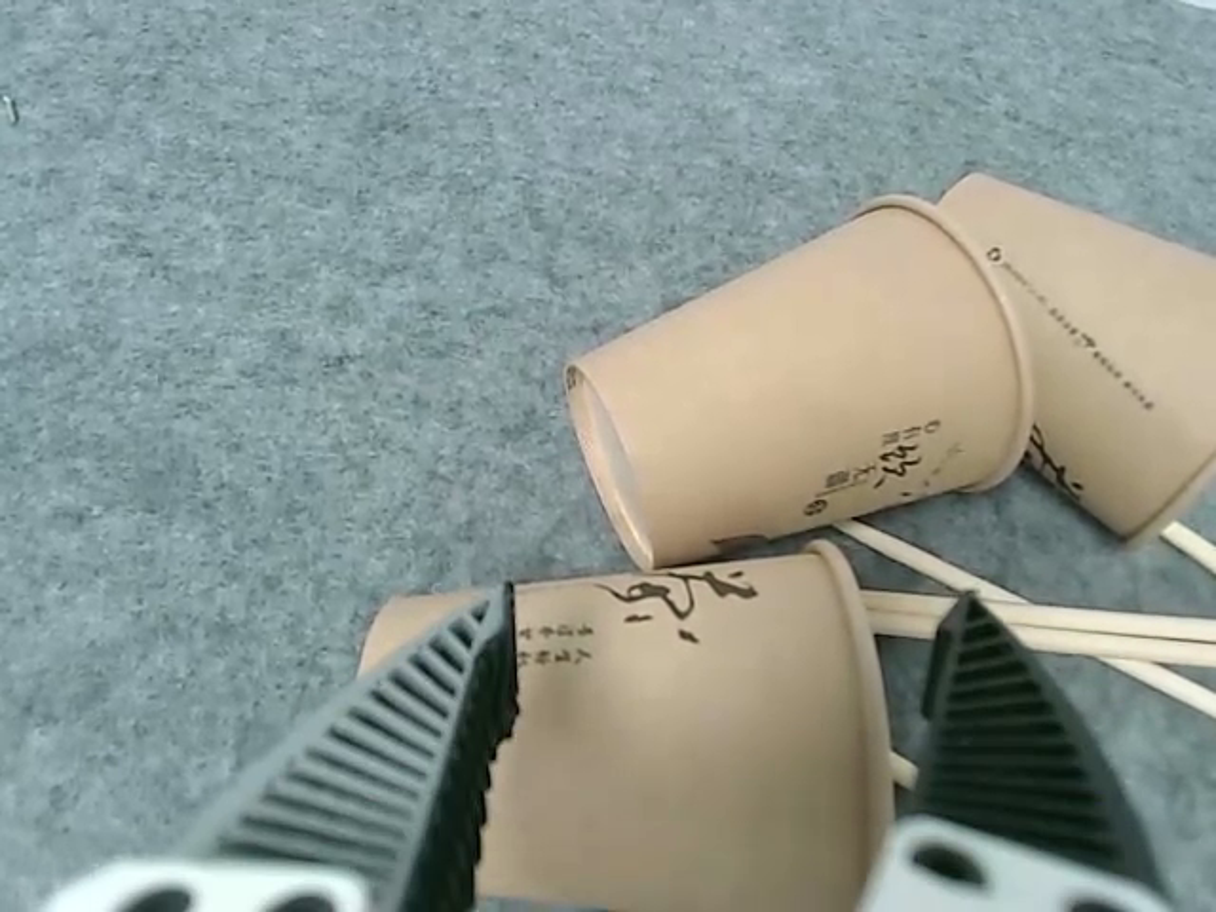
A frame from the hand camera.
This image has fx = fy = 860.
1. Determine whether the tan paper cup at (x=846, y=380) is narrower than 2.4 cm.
no
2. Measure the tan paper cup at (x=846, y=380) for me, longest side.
9.7 cm
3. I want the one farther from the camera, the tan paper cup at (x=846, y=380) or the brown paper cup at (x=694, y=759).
the tan paper cup
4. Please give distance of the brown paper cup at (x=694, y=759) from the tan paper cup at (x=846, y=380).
8.1 cm
